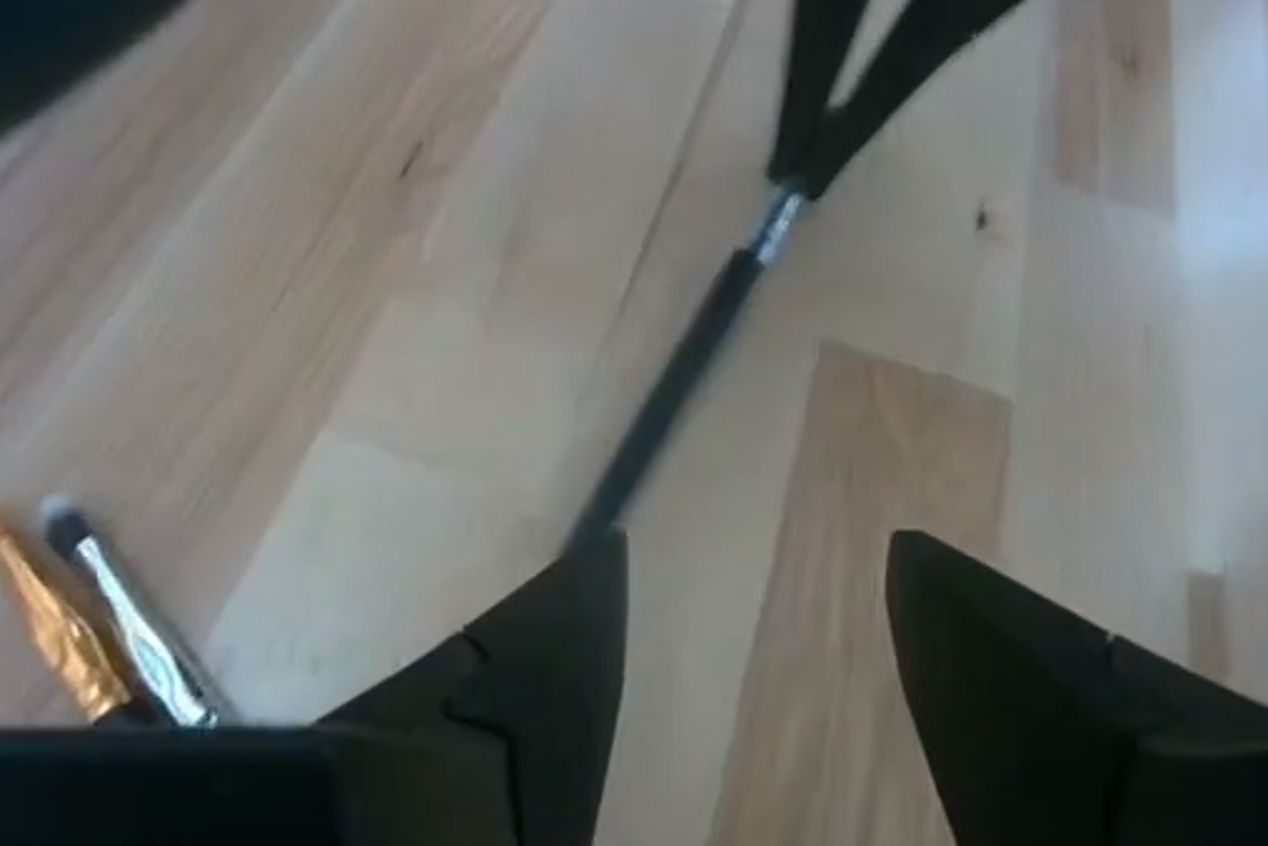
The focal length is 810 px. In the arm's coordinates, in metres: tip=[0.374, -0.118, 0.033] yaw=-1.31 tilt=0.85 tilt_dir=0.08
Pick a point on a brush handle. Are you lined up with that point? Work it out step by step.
Brush handle: pixel (672, 408)
Spot straight below the gripper: (709, 628)
Gap right in the image ≈ -0.008 m
Gap up in the image ≈ 0.044 m
Image right, in the arm's axes = (cos(yaw), sin(yaw)) = (cos(-1.31), sin(-1.31)) = (0.258, -0.966)
Image up, in the arm's axes = (-sin(yaw), cos(yaw)) = (0.966, 0.258)
Move = gap right × image right + gap up × image up = -0.008 × (0.258, -0.966) + 0.044 × (0.966, 0.258) = (0.040, 0.019) m
Target = tip + move = (0.374, -0.118) + (0.040, 0.019) = (0.414, -0.099) m
Distance to move = √(0.040² + 0.019²) = 0.044 m
Lined up (within 0.02 m)? 0.044 ≥ 0.02, so no
